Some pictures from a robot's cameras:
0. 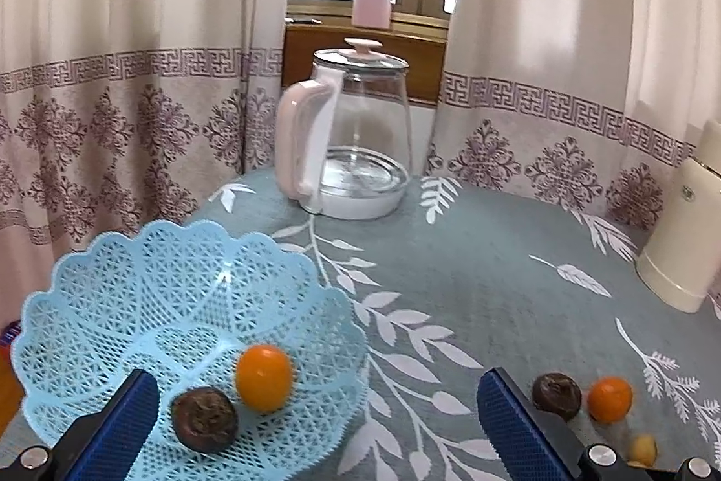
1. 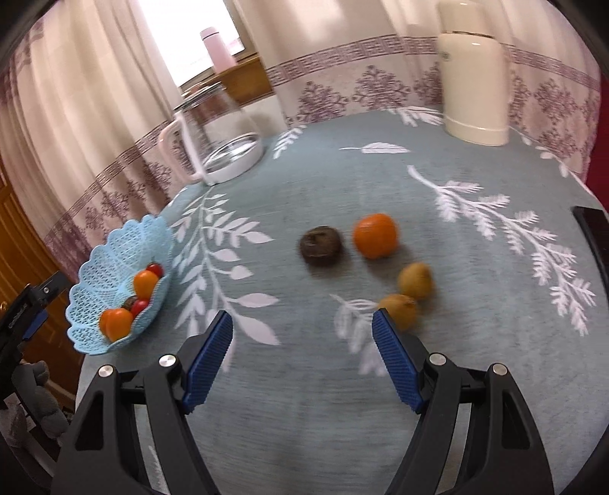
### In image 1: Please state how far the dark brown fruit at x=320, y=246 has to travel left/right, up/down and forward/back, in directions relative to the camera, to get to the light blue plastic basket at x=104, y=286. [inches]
Left by 13 in, down by 2 in and forward by 3 in

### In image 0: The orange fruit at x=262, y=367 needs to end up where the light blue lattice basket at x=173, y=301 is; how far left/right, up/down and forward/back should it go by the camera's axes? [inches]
Left by 3 in, up by 1 in and forward by 3 in

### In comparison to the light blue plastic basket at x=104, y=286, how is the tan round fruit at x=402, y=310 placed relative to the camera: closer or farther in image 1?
Closer

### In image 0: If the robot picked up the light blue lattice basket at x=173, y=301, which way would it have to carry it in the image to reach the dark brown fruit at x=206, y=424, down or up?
Down

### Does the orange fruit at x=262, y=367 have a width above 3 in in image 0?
No

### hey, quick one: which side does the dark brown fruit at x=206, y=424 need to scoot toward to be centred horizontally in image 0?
Right

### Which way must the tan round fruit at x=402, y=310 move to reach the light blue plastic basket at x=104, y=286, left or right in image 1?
Left

